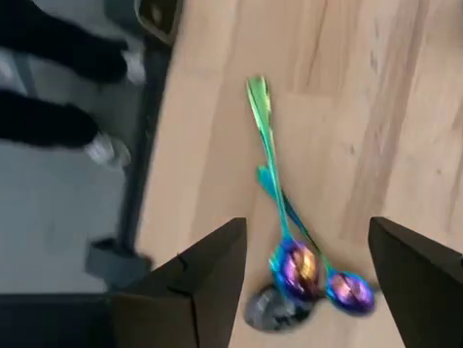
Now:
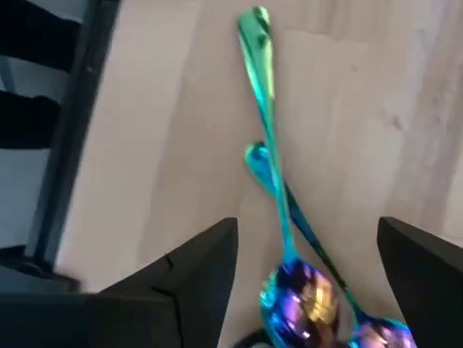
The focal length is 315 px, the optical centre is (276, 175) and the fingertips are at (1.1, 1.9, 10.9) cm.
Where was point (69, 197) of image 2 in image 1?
[141, 201]
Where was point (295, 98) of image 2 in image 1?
[287, 136]
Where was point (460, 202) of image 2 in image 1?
[393, 198]
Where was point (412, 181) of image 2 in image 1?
[363, 186]
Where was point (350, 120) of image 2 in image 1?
[323, 149]
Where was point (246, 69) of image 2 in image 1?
[253, 115]
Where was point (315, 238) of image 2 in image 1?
[302, 224]
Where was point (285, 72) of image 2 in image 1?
[280, 119]
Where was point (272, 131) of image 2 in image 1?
[273, 156]
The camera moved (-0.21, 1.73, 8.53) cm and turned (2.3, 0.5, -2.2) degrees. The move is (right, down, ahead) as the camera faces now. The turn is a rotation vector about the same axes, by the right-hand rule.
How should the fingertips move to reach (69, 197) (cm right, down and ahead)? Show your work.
In image 1: (141, 201)
Lens distortion: small
With the camera's turn undone = (141, 201) rotated by (-2.3, -0.5, 2.2) degrees = (136, 209)
Parallax in x = 136 - 69 = 67 px
Pixels from centre = 136 - 276 = -140 px
Depth = (focal length * move right - pixels from centre * move ahead) / parallax = (315 * (-0.21) - (-140) * 8.53) / 67 = (-66.15 - (-1194.2)) / 67 = 1128.05 / 67 = 16.8 cm
Right of the camera = (x - centre x) * depth / focal length = (69 - 276) * 16.8 / 315 = -11.0 cm
Down from the camera = (y - centre y) * depth / focal length = (197 - 175) * 16.8 / 315 = 1.2 cm
Offset = (right, down, depth) - fingertips = (-11.0, 1.2, 16.8) - (1.1, 1.9, 10.9) = (-12.1, -0.7, 5.9) cm
Between the fingers? no
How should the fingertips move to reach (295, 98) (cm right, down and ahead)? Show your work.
In image 1: (287, 136)
Lens distortion: small
With the camera's turn undone = (287, 136) rotated by (-2.3, -0.5, 2.2) degrees = (285, 149)
Parallax in y = 149 - 98 = 51 px
Pixels from centre = 149 - 175 = -26 px
Depth = (focal length * move down - pixels from centre * move ahead) / parallax = (315 * 1.73 - (-26) * 8.53) / 51 = (544.95 - (-221.78)) / 51 = 766.73 / 51 = 15.0 cm
Right of the camera = (x - centre x) * depth / focal length = (295 - 276) * 15.0 / 315 = 0.9 cm
Down from the camera = (y - centre y) * depth / focal length = (98 - 175) * 15.0 / 315 = -3.7 cm
Offset = (right, down, depth) - fingertips = (0.9, -3.7, 15.0) - (1.1, 1.9, 10.9) = (-0.2, -5.6, 4.1) cm
Between the fingers? no
